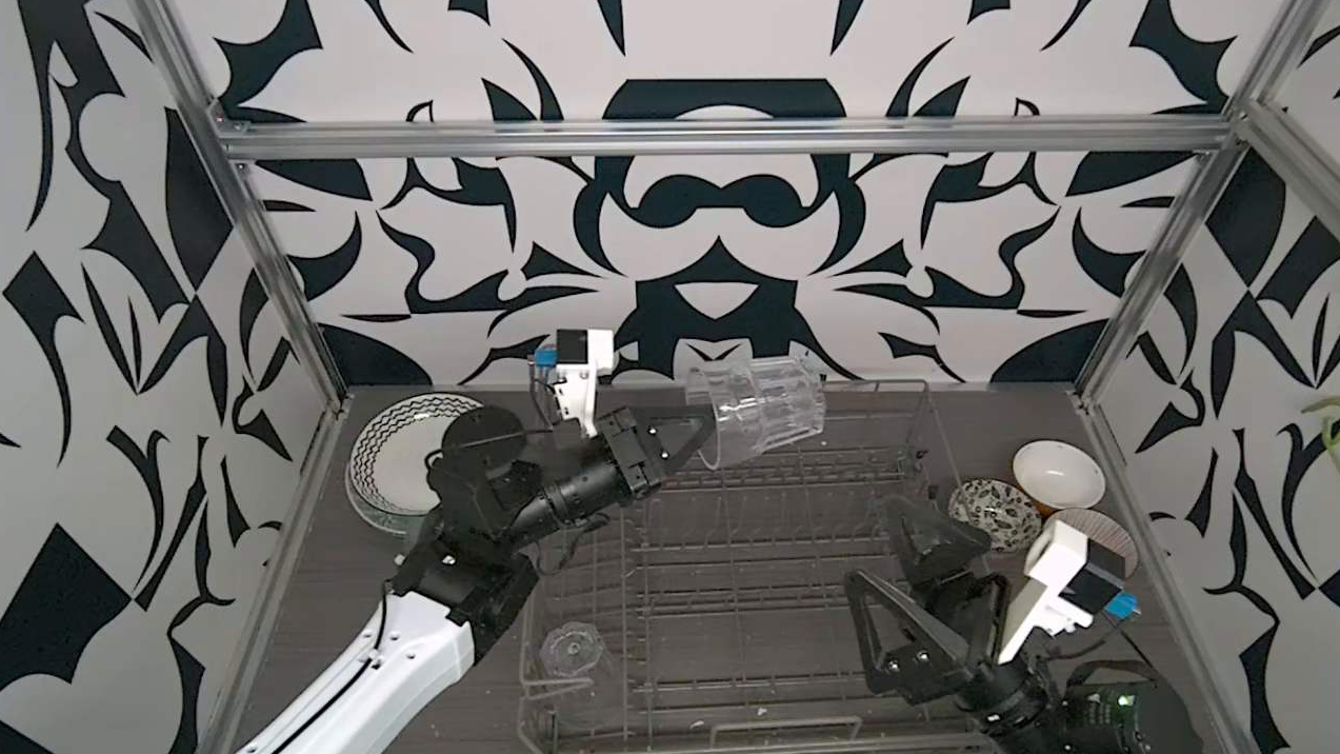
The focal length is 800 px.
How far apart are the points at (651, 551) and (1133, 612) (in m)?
0.607
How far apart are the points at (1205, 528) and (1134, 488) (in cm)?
16.8
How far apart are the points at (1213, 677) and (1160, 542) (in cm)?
19.7
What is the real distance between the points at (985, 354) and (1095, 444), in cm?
21.1
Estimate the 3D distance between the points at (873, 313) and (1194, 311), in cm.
41.1
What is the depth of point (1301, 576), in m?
0.862
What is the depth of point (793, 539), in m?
0.996
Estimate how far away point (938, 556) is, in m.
0.565
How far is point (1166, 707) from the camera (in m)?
0.466
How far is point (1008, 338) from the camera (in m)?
1.212
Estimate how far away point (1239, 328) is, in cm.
95.6
